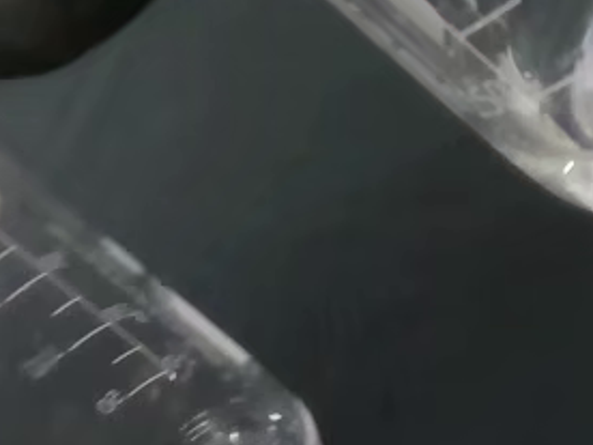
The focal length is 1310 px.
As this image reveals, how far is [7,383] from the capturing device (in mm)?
221

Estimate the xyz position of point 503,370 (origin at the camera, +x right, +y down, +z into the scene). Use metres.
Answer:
(0.036, 0.026, 0.234)

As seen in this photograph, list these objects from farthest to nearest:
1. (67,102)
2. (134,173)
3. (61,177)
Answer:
(67,102)
(61,177)
(134,173)

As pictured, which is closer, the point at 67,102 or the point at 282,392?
the point at 282,392

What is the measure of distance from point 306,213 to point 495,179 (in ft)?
0.20

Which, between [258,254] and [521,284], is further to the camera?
[258,254]

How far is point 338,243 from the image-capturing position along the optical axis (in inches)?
11.80

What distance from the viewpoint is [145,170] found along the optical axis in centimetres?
40.6

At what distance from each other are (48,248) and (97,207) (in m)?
0.20

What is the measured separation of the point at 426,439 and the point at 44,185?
10.00 inches

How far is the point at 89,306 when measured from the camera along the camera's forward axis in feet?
0.74

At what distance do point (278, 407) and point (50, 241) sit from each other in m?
0.06

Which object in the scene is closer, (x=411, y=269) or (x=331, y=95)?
(x=411, y=269)

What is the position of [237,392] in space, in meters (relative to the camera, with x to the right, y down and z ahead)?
(-0.011, 0.032, 0.250)

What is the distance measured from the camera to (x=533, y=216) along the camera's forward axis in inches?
10.06

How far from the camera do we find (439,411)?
0.24m

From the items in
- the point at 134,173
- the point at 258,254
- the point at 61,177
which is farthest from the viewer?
the point at 61,177

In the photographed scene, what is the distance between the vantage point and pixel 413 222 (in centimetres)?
28.4

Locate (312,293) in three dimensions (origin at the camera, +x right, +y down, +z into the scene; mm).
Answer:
(4, 16, 294)

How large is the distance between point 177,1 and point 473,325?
0.27 metres

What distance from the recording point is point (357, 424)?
25.3cm

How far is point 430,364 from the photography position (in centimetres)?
24.9
